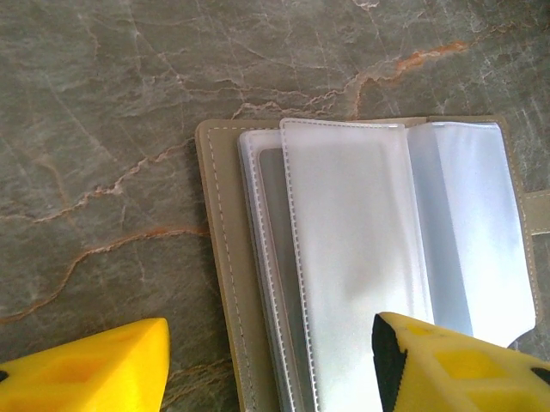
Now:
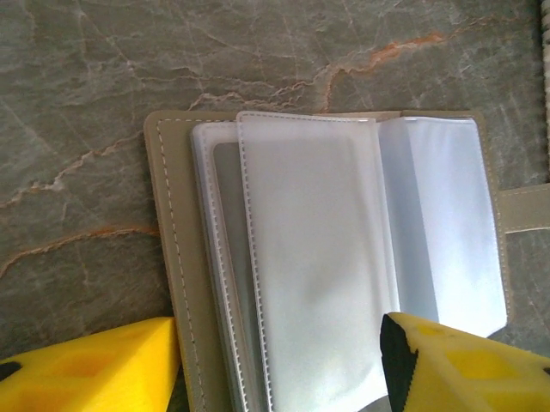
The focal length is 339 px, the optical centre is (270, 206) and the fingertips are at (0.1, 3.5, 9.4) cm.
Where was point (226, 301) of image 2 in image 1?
[272, 297]
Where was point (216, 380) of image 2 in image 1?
[263, 372]
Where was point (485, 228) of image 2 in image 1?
[512, 230]
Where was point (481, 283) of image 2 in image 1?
[510, 284]
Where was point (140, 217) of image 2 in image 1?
[189, 219]
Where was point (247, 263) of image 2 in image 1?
[292, 261]
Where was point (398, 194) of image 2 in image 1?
[428, 196]
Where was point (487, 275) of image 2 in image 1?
[515, 276]
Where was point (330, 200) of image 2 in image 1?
[365, 202]
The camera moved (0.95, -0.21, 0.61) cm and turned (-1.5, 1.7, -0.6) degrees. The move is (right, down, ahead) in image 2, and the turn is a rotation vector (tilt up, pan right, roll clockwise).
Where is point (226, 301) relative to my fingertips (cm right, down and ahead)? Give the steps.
Match in image 1: (272, 297)
Lens distortion: small
With the camera's turn undone = (272, 297) rotated by (1.5, -1.7, 0.6) degrees = (261, 288)
Shift in x = 261 - 226 = 35 px
Pixels from centre = 261 - 270 = -9 px
Depth = (focal length · move right - pixels from centre · move ahead) / shift = (339 · 0.95 - (-9) · 0.61) / 35 = (322.05 - (-5.49)) / 35 = 327.54 / 35 = 9.4 cm
Right of the camera = (x - centre x) · depth / focal length = (226 - 270) · 9.4 / 339 = -1.2 cm
Down from the camera = (y - centre y) · depth / focal length = (301 - 206) · 9.4 / 339 = 2.6 cm
From the fingertips = (right, down, depth) - fingertips = (-1.2, 2.6, 9.4) - (0.1, 3.5, 9.4) = (-1.3, -0.9, 0.0) cm
Between the fingers? yes
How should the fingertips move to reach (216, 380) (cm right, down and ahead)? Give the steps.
Match in image 1: (263, 372)
Lens distortion: small
With the camera's turn undone = (263, 372) rotated by (1.5, -1.7, 0.6) degrees = (251, 361)
Shift in x = 251 - 216 = 35 px
Pixels from centre = 251 - 270 = -19 px
Depth = (focal length · move right - pixels from centre · move ahead) / shift = (339 · 0.95 - (-19) · 0.61) / 35 = (322.05 - (-11.59)) / 35 = 333.64 / 35 = 9.5 cm
Right of the camera = (x - centre x) · depth / focal length = (216 - 270) · 9.5 / 339 = -1.5 cm
Down from the camera = (y - centre y) · depth / focal length = (380 - 206) · 9.5 / 339 = 4.9 cm
From the fingertips = (right, down, depth) - fingertips = (-1.5, 4.9, 9.5) - (0.1, 3.5, 9.4) = (-1.6, 1.4, 0.1) cm
Between the fingers? maybe
